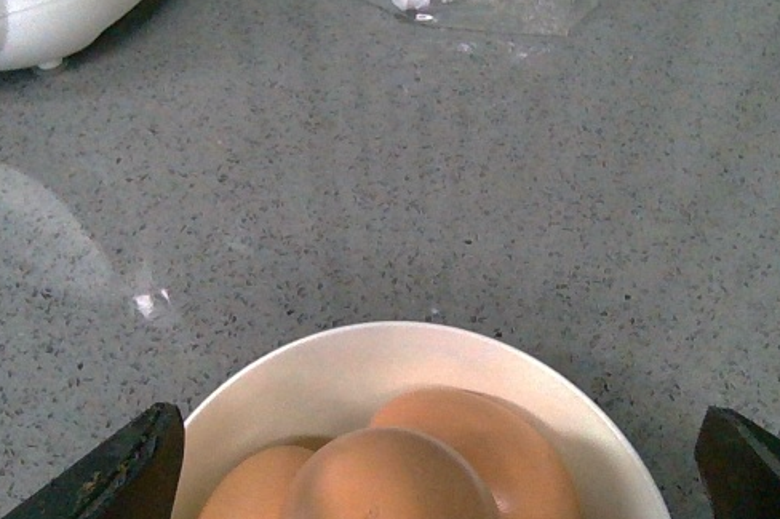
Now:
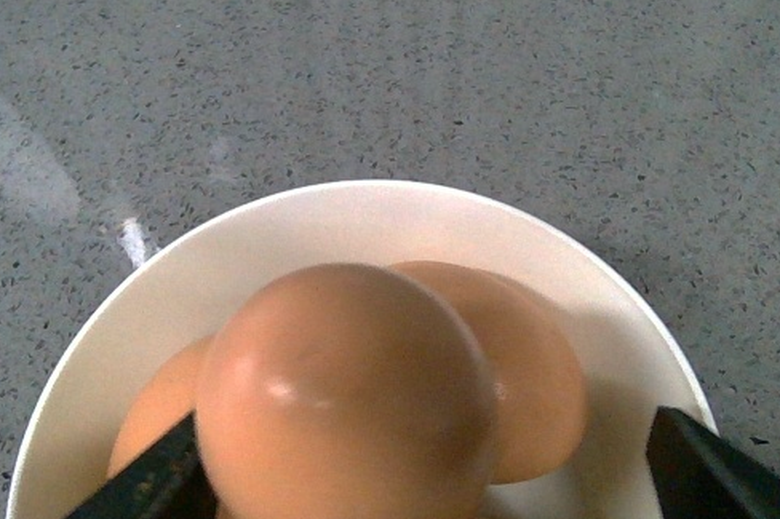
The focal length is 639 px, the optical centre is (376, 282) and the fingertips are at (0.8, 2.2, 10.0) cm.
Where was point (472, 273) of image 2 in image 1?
[477, 399]
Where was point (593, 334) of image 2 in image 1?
[583, 456]
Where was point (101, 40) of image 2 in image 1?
[151, 154]
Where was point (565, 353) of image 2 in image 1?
[558, 474]
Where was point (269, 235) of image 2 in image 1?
[311, 368]
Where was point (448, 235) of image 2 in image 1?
[458, 367]
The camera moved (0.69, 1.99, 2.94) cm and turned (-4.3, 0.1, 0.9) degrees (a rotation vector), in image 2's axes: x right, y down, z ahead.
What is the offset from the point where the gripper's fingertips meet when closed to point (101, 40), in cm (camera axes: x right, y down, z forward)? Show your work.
Match in image 1: (151, 154)
Lens distortion: small
Corrected for the turn = (151, 154) rotated by (4.3, -0.1, -0.9) degrees = (143, 107)
Disparity in y = 107 − 40 = 67 px
Pixels from centre = 107 − 282 = -175 px
Depth = (focal length × move down − pixels from centre × move ahead) / disparity = (639 × 1.99 − (-175) × 2.94) / 67 = (1271.61 − (-514.5)) / 67 = 1786.11 / 67 = 26.7 cm
Right of the camera ≈ -11.6 cm
Down from the camera ≈ -10.2 cm
Offset = (right, down, depth) − fingertips = (-11.6, -10.2, 26.7) − (0.8, 2.2, 10.0) = (-12.4, -12.4, 16.7) cm
Would the fingertips close on that exact spot? no
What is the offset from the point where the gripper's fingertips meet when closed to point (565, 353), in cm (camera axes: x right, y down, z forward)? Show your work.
Match in image 1: (558, 474)
Lens distortion: small
Corrected for the turn = (558, 474) rotated by (4.3, -0.1, -0.9) degrees = (556, 420)
Disparity in y = 420 − 353 = 67 px
Pixels from centre = 420 − 282 = 138 px
Depth = (focal length × move down − pixels from centre × move ahead) / disparity = (639 × 1.99 − 138 × 2.94) / 67 = (1271.61 − 405.72) / 67 = 865.89 / 67 = 12.9 cm
Right of the camera = (x − centre x) × depth / focal length = (565 − 376) × 12.9 / 639 = 3.8 cm
Down from the camera = (y − centre y) × depth / focal length = (353 − 282) × 12.9 / 639 = 1.4 cm
Offset = (right, down, depth) − fingertips = (3.8, 1.4, 12.9) − (0.8, 2.2, 10.0) = (3.0, -0.8, 2.9) cm
Would the fingertips close on that exact spot? no
